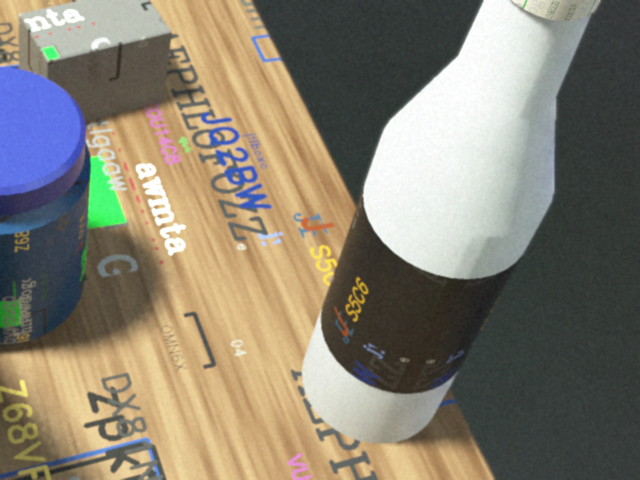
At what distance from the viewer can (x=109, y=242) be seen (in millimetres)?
499

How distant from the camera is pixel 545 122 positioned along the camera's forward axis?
1.127 feet

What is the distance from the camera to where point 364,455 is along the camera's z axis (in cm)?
45.9

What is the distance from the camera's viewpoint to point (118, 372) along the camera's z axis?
46.0 cm

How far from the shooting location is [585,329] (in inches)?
51.97

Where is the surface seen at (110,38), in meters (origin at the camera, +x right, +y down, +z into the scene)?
(-0.094, -0.091, 0.511)

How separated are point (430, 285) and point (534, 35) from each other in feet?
0.327

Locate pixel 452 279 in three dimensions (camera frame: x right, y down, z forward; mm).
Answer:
(44, 13, 375)

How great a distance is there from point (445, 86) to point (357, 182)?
1.046m

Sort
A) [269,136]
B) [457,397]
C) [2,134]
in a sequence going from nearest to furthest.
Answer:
[2,134]
[269,136]
[457,397]

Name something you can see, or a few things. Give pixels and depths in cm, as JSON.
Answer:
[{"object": "box", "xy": [99, 53], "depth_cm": 50.8}]

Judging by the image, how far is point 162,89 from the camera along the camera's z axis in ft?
1.805

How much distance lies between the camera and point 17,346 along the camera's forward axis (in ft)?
1.503

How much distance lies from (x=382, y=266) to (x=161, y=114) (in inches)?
8.13

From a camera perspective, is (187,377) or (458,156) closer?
(458,156)

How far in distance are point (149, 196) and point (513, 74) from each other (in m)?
0.238

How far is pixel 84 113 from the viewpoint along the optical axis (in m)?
0.533

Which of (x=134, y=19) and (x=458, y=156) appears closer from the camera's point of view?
(x=458, y=156)
